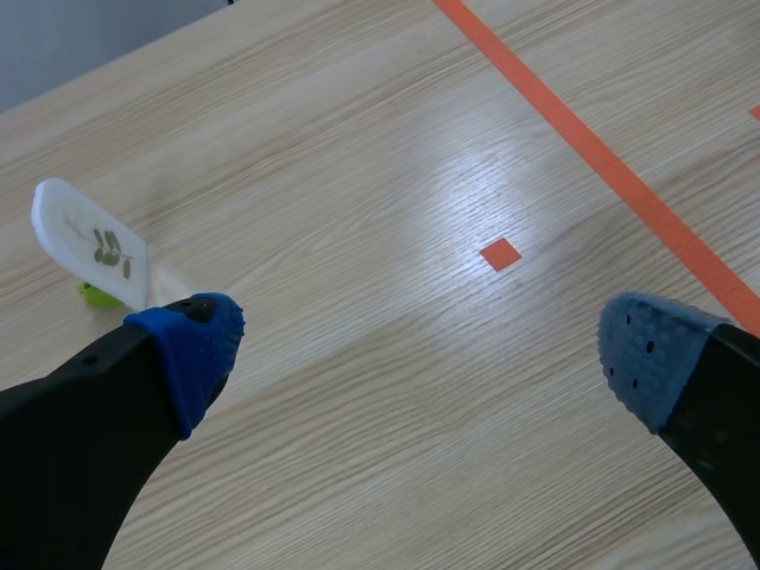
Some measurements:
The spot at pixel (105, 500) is nine inches above the table.
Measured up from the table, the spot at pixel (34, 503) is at nine inches.
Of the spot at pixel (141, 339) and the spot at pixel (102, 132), the spot at pixel (141, 339) is higher.
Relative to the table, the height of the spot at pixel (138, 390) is nine inches.
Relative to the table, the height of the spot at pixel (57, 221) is three inches.
